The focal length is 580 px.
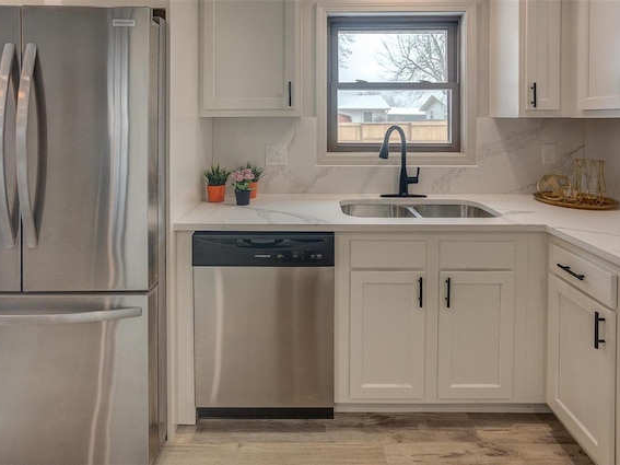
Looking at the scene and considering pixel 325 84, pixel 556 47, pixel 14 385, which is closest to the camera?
pixel 14 385

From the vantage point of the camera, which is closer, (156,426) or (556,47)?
(156,426)

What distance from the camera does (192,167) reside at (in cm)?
274

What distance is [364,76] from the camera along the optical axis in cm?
330

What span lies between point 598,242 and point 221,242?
1.40 m

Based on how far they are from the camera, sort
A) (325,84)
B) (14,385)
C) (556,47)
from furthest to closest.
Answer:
(325,84) → (556,47) → (14,385)

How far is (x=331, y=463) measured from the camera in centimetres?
221

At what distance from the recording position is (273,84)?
9.37 ft

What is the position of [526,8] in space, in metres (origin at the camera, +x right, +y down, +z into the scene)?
(1.00, -1.04, 2.66)

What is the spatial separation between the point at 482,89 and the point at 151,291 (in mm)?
2079

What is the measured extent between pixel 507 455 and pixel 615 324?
2.41 ft

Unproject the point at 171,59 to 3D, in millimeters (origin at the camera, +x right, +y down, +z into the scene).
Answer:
(-538, -670, 2269)

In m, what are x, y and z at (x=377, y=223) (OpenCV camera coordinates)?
(0.28, -0.04, 2.35)

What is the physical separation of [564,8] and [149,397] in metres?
2.47

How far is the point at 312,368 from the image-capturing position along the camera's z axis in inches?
95.4

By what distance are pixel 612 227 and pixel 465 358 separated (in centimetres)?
78

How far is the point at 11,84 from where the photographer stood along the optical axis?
1988mm

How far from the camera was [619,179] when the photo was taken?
9.30 ft

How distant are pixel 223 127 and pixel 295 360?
4.63 feet

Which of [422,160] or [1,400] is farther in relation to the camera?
[422,160]

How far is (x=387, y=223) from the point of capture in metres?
2.35

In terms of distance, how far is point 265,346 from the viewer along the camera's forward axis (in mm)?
2400

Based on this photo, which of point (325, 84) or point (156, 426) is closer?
point (156, 426)
